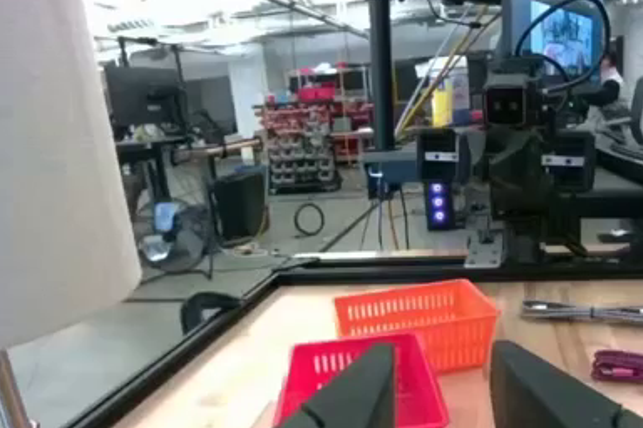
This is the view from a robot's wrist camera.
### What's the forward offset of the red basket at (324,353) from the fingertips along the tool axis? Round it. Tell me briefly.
Close to 27 cm.

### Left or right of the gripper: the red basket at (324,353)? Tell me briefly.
Left, that's it.

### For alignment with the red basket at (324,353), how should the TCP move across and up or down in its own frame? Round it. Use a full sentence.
It's 6 cm left and 15 cm down in the gripper's frame.

